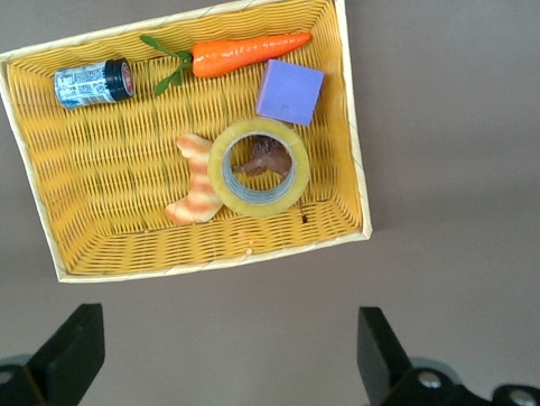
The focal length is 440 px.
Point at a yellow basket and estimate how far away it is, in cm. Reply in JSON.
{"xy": [105, 165], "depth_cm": 55.8}
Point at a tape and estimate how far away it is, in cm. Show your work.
Position in the image: (252, 202)
Endpoints: (208, 167), (309, 167)
Size in pixels = 309 - 208 = 101 px
Real size ≈ 11.0 cm
Depth = focal length · real size / size in pixels = 440 · 11.0 / 101 = 47.9 cm
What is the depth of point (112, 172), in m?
0.56
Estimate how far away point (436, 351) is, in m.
0.60
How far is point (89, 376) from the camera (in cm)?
13.7
